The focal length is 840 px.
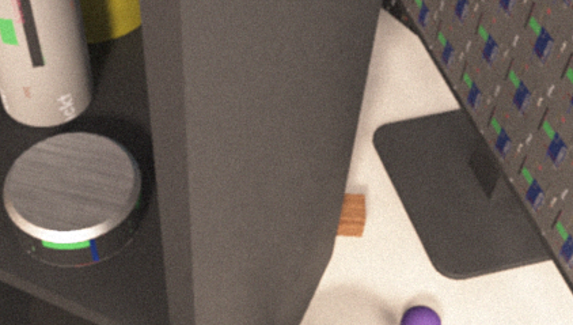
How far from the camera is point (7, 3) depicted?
482 mm

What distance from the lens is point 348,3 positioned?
0.53 m

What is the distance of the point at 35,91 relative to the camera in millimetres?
540

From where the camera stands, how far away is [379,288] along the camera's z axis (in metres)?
0.89

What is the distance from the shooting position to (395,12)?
115.1 centimetres

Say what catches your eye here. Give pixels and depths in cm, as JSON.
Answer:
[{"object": "can", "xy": [75, 199], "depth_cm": 49.2}]

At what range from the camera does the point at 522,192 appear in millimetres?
868

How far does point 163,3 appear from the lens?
0.900 ft

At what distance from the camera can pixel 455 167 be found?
3.239 ft
